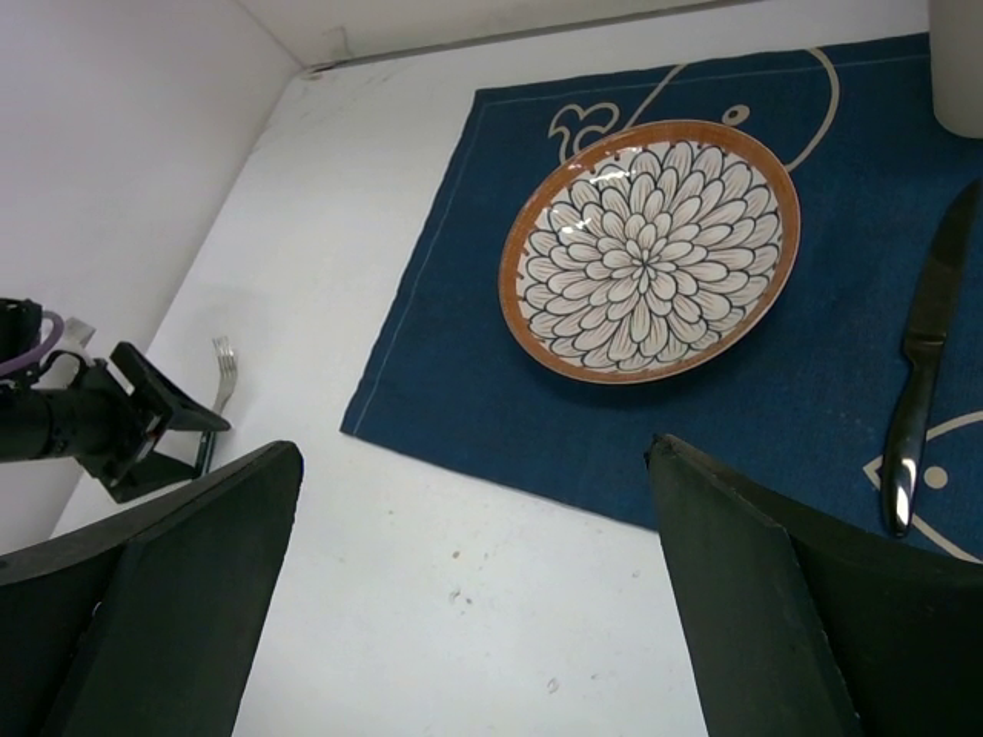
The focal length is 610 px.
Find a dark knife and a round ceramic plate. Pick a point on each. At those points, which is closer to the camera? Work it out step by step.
Dark knife: pixel (937, 295), depth ≈ 33.7 cm
Round ceramic plate: pixel (650, 252), depth ≈ 43.4 cm
Compare the depths: 33.7 < 43.4
Closer to the camera: dark knife
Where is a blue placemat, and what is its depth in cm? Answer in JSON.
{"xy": [793, 406], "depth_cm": 35.4}
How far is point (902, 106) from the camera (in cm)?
39.1
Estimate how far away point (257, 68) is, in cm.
80.1
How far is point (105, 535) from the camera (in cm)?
8.8
